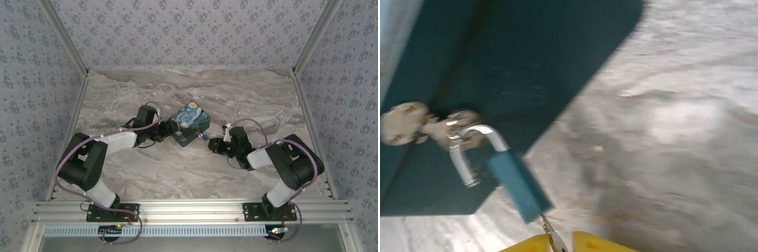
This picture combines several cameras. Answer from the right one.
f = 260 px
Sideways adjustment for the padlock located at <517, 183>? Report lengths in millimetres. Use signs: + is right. -15
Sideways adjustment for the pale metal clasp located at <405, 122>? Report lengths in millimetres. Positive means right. -57
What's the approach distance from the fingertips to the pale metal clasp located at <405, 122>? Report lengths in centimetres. 2
